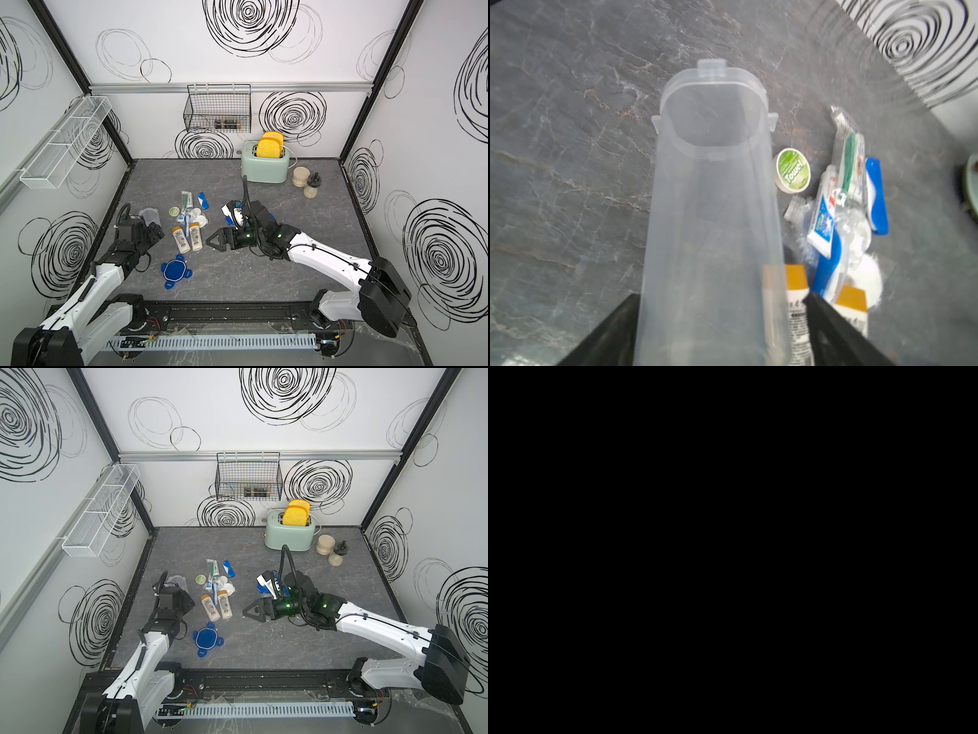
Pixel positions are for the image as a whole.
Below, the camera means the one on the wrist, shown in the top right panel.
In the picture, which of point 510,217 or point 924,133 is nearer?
point 510,217

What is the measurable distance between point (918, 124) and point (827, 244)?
349 mm

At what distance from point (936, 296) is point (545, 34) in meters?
0.515

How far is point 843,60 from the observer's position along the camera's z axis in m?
0.336

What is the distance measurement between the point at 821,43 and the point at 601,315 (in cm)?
40.7

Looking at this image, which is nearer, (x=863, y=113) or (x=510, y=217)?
(x=510, y=217)

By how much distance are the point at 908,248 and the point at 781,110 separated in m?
0.248

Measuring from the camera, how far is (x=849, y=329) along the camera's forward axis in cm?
7.0

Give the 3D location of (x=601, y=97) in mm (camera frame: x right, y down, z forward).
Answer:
(-110, -66, 163)

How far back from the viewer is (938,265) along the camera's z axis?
31.3cm

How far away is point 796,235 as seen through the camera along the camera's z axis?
8.58 inches

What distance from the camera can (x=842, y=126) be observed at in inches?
10.41

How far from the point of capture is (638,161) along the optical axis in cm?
16.4

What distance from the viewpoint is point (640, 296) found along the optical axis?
8.9 centimetres

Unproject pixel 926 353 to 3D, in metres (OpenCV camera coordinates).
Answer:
(0.232, 0.193, 0.258)

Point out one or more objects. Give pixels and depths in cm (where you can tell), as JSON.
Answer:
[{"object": "clear jar", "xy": [709, 189]}, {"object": "toothpaste tube", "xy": [822, 221], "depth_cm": 20.4}]

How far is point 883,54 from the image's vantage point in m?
0.403

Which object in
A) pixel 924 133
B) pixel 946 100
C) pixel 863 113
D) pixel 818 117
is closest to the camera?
pixel 818 117
